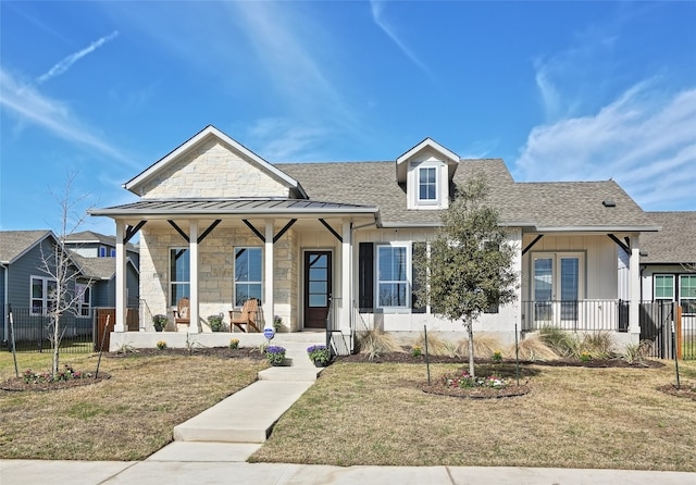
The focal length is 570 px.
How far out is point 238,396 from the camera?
30.5ft

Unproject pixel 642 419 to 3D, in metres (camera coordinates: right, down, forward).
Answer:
(3.99, 2.40, 7.71)

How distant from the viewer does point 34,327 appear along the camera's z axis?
70.7ft

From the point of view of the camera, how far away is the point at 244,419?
7.53 metres

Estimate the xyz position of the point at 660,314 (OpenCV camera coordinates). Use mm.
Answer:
(8143, 1883, 14789)

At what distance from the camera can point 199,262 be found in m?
15.4

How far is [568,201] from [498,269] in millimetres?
8876

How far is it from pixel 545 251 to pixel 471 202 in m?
7.82

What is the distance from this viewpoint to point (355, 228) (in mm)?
15312

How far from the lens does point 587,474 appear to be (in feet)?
17.9

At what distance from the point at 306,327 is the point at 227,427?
32.2 ft

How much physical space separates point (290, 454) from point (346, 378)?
4.79 metres

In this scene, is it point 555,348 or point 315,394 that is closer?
point 315,394

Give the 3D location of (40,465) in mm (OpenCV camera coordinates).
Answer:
(-3140, 2284, 5805)

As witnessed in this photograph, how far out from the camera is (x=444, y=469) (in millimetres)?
5602

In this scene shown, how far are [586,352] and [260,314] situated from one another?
8.39m

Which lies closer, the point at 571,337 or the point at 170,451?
the point at 170,451

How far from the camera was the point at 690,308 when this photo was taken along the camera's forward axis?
2180 cm

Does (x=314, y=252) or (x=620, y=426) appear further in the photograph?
(x=314, y=252)

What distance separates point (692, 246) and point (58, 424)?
23.5 metres

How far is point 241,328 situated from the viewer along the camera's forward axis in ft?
49.7

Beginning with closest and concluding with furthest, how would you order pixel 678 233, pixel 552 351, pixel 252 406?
pixel 252 406 → pixel 552 351 → pixel 678 233

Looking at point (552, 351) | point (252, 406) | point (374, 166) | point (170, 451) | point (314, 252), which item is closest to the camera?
point (170, 451)
